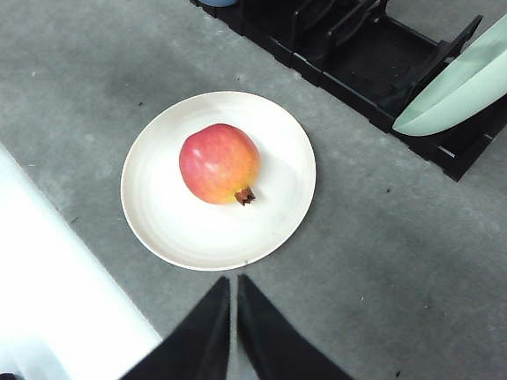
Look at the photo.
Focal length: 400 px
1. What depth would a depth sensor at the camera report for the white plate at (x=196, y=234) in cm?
40.4 centimeters
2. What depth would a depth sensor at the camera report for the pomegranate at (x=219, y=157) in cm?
36.7 centimeters
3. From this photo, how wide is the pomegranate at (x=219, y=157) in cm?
7.6 centimeters
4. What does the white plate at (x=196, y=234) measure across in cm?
20.0 centimeters
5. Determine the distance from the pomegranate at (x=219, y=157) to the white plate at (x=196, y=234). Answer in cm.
8.8 centimeters
